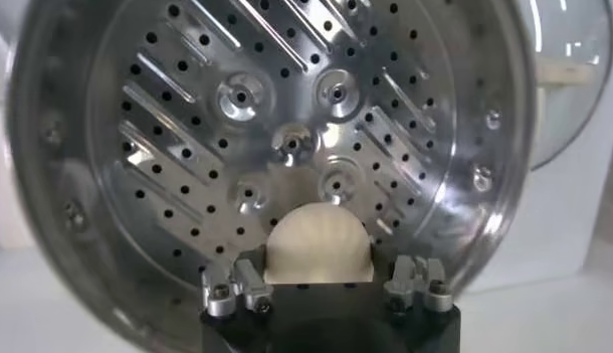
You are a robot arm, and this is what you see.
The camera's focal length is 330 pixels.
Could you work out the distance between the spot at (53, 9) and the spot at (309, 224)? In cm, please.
17.3 centimetres
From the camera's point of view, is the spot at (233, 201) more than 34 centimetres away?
no
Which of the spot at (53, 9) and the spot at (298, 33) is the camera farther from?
the spot at (298, 33)
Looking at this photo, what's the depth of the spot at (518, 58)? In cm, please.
20.6 centimetres
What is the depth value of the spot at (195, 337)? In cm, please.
24.4 centimetres
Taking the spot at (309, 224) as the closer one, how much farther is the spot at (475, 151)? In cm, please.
3.5 centimetres
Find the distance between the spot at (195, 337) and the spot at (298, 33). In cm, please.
23.4 centimetres
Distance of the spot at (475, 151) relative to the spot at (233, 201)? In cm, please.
19.3 centimetres
